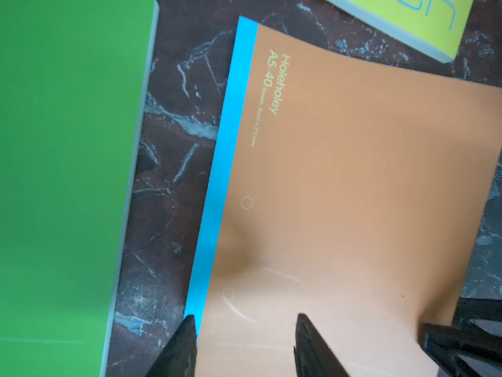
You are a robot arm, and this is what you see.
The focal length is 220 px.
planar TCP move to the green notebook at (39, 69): left: 9.1 centimeters, up: 9.1 centimeters
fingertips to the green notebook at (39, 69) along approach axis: 4.9 centimeters
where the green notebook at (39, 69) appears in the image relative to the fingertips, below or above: above
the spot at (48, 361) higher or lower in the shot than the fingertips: lower
